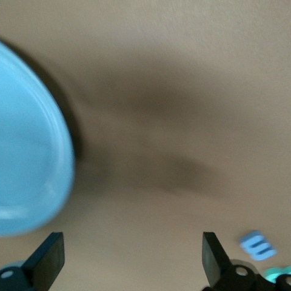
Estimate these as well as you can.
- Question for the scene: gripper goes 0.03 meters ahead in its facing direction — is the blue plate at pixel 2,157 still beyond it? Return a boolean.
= True
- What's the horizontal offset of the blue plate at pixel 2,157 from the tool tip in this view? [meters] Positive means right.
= -0.127
